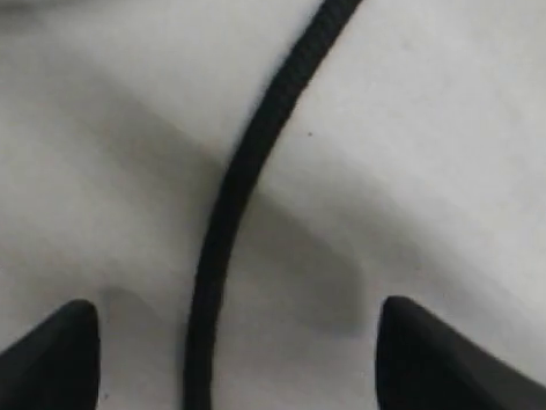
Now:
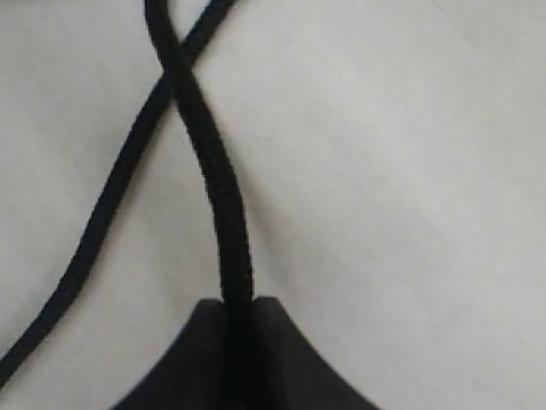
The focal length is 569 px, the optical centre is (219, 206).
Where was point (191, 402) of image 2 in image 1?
on the gripper
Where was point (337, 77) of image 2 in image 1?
out of view
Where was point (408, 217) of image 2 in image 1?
out of view
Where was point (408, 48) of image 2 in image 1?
out of view
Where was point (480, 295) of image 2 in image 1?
out of view
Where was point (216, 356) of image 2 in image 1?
on the gripper
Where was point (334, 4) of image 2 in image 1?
out of view
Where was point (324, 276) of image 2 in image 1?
out of view
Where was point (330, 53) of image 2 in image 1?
out of view
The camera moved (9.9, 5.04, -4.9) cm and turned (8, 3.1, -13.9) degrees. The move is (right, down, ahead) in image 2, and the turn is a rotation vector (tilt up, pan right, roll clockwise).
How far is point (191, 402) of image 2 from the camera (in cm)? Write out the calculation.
In image 1: it moves with the camera, so can't triangulate
Estimated depth ≈ 7.5 cm
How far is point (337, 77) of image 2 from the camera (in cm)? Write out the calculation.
In image 1: out of view, so can't triangulate
Estimated depth ≈ 18.0 cm
